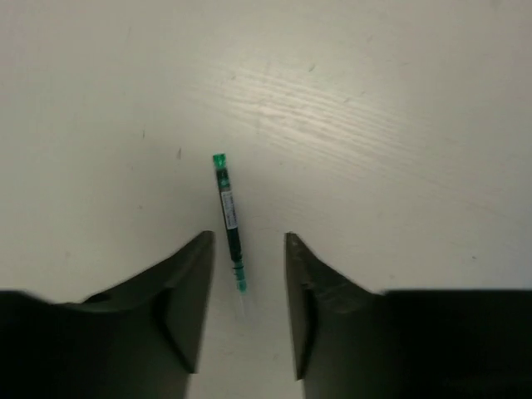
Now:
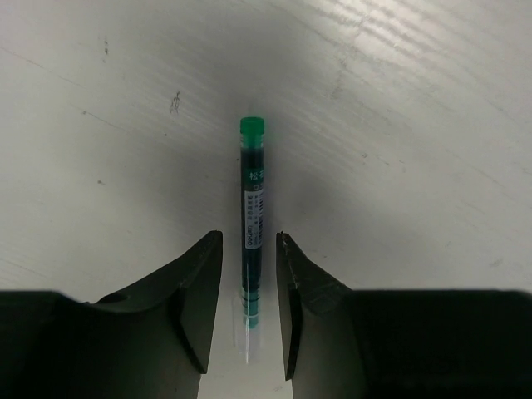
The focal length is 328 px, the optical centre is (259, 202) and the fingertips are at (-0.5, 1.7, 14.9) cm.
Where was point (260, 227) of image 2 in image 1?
[234, 214]
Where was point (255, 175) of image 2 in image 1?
[224, 182]
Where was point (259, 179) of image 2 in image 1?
[227, 185]
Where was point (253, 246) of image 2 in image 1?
[232, 226]
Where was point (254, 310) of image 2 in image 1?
[241, 276]
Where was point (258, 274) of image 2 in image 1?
[238, 248]
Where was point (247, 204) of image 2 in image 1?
[223, 199]
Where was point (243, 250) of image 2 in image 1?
[225, 229]
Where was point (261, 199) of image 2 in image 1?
[231, 196]
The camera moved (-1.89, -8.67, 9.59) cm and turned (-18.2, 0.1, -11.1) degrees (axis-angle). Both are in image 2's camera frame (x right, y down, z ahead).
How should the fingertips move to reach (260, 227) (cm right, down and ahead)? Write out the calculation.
In image 1: (234, 214)
Lens distortion: small
Corrected for the turn = (234, 214) rotated by (18.2, -0.1, 11.1) degrees = (241, 103)
Parallax in y = 103 − 227 = -124 px
Pixels from centre = 103 − 202 = -99 px
Depth = (focal length × move down − pixels from centre × move ahead) ÷ parallax = (328 × (-8.67) − (-99) × 9.59) ÷ (-124) = (-2843.76 − (-949.41)) ÷ (-124) = -1894.35 ÷ (-124) = 15.3 cm
Right of the camera = (x − centre x) × depth ÷ focal length = (260 − 259) × 15.3 ÷ 328 = 0.0 cm
Down from the camera = (y − centre y) × depth ÷ focal length = (227 − 202) × 15.3 ÷ 328 = 1.2 cm
Offset = (right, down, depth) − fingertips = (0.0, 1.2, 15.3) − (-0.5, 1.7, 14.9) = (0.5, -0.5, 0.4) cm
Between the fingers? maybe
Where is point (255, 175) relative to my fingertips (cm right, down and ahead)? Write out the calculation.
In image 1: (224, 182)
Lens distortion: small
Corrected for the turn = (224, 182) rotated by (18.2, -0.1, 11.1) degrees = (236, 65)
Parallax in y = 65 − 175 = -110 px
Pixels from centre = 65 − 202 = -137 px
Depth = (focal length × move down − pixels from centre × move ahead) ÷ parallax = (328 × (-8.67) − (-137) × 9.59) ÷ (-110) = (-2843.76 − (-1313.83)) ÷ (-110) = -1529.93 ÷ (-110) = 13.9 cm
Right of the camera = (x − centre x) × depth ÷ focal length = (255 − 259) × 13.9 ÷ 328 = -0.2 cm
Down from the camera = (y − centre y) × depth ÷ focal length = (175 − 202) × 13.9 ÷ 328 = -1.1 cm
Offset = (right, down, depth) − fingertips = (-0.2, -1.1, 13.9) − (-0.5, 1.7, 14.9) = (0.3, -2.8, -1.0) cm
Between the fingers? no
